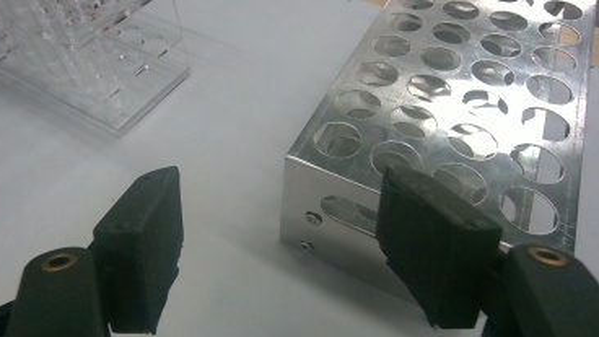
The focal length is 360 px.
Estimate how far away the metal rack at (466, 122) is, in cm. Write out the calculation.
True size ≈ 10.7 cm
Edges: (296, 139), (582, 164)
Size in the image = √((582 - 296)² + (164 - 139)²) = 287 px
Depth = focal length × true size / size in the image = 360 × 10.7 / 287 = 13.4 cm
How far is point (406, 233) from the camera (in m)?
0.087
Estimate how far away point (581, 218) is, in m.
0.203
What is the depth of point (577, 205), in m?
0.123
